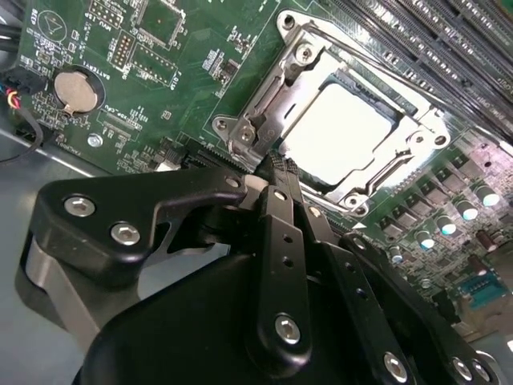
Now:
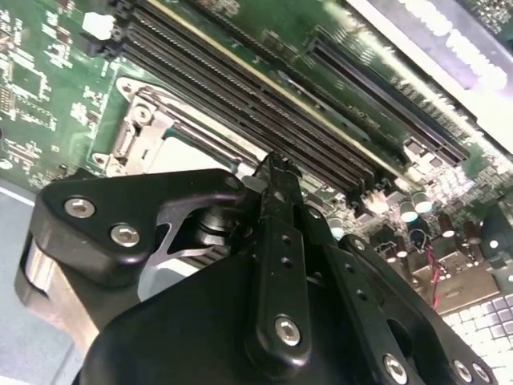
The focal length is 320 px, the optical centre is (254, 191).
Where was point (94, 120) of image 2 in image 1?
[231, 72]
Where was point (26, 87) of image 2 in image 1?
[156, 30]
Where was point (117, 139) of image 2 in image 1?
[258, 93]
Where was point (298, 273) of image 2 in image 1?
on the gripper
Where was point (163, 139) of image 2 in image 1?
[320, 88]
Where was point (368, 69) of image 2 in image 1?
out of view
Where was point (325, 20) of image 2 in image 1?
out of view
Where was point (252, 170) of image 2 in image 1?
[417, 126]
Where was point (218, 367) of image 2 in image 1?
on the gripper
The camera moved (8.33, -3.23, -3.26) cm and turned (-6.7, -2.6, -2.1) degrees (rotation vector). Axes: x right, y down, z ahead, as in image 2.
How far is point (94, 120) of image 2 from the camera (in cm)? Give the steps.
Same point in image 1: (231, 72)
Lens distortion: small
Corrected for the turn = (231, 72) rotated by (6.7, 2.6, 2.1) degrees = (250, 27)
Shift in x = 250 - 94 = 156 px
Pixels from centre = 250 - 254 = -4 px
Depth = (focal length · move right - pixels from centre · move ahead) / shift = (320 · 8.33 - (-4) · (-3.26)) / 156 = (2665.6 - 13.04) / 156 = 2652.56 / 156 = 17.0 cm
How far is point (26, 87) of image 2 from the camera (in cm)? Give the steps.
Same point in image 1: (156, 30)
Lens distortion: small
Corrected for the turn = (156, 30) rotated by (6.7, 2.6, 2.1) degrees = (172, -21)
Shift in x = 172 - 26 = 146 px
Pixels from centre = 172 - 254 = -82 px
Depth = (focal length · move right - pixels from centre · move ahead) / shift = (320 · 8.33 - (-82) · (-3.26)) / 146 = (2665.6 - 267.32) / 146 = 2398.28 / 146 = 16.4 cm
